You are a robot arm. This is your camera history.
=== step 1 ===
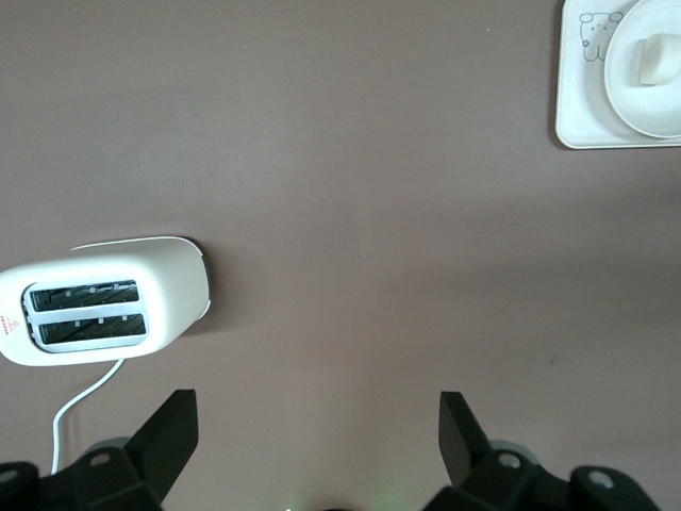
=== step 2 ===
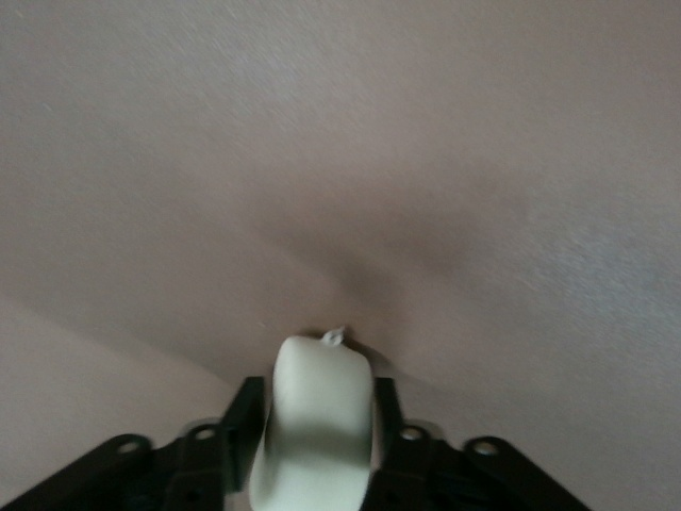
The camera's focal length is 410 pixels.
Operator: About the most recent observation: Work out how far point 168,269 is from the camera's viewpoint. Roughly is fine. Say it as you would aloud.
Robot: One hundred fifty-six millimetres.
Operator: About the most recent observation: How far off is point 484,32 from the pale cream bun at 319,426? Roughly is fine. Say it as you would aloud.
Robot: One hundred thirty-one millimetres.
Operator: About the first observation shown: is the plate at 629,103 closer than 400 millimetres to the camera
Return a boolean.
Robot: False
